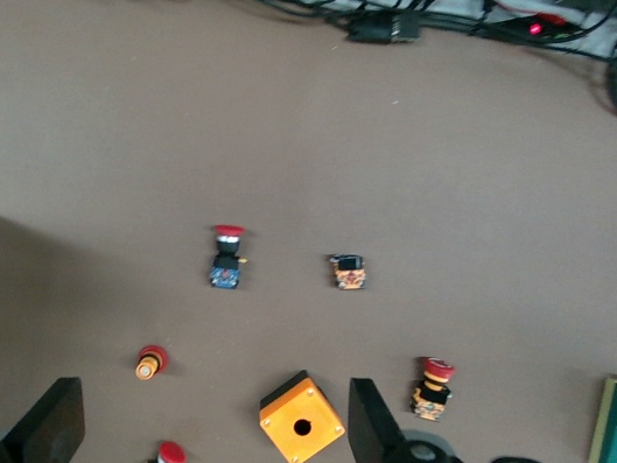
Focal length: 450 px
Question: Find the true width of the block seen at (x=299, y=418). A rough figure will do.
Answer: I'd say 0.08 m.

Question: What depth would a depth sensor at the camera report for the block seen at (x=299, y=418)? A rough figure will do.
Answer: About 0.54 m.

